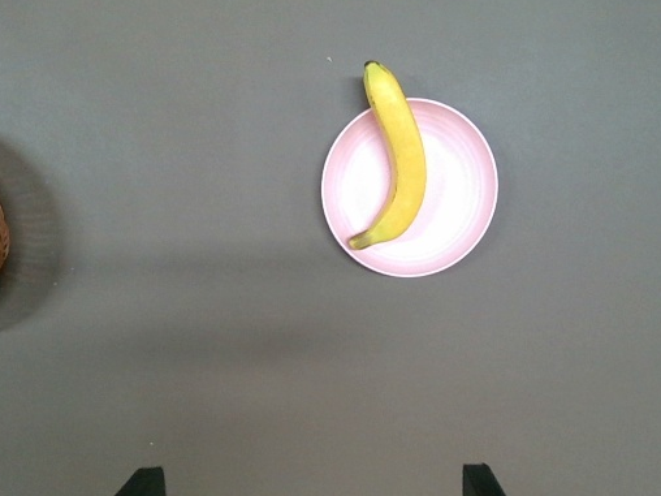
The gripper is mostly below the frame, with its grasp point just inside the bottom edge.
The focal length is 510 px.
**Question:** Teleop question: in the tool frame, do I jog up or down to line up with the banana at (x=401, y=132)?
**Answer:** up

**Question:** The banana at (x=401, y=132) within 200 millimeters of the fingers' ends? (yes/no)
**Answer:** no

